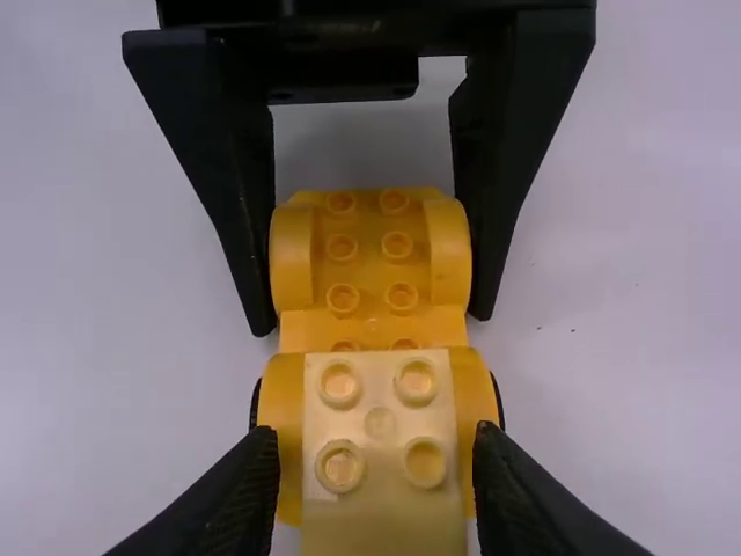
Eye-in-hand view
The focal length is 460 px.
Question: offset fingertips→the pale yellow block at column 381, row 424, gripper frame, all three axes
Give it in m. Return JSON. Count left and up and forward as positive.
Answer: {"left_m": -0.001, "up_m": 0.006, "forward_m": 0.002}

